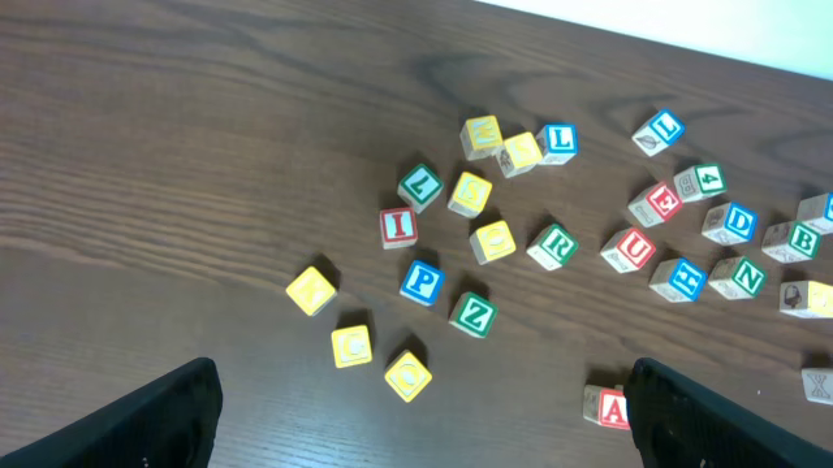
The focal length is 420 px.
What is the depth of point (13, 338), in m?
0.35
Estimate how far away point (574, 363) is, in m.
0.40
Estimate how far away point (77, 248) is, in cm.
36.7
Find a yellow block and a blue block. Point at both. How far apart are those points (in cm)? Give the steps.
Yellow block: at (310, 290), depth ≈ 35.2 cm
Blue block: at (421, 287), depth ≈ 36.4 cm
Gap across the image ≈ 9.2 cm
Depth gap = 36.4 − 35.2 = 1.2 cm
Distance = √(gap across the image² + depth gap²) = √(9.2² + 1.2²) = 9.3 cm
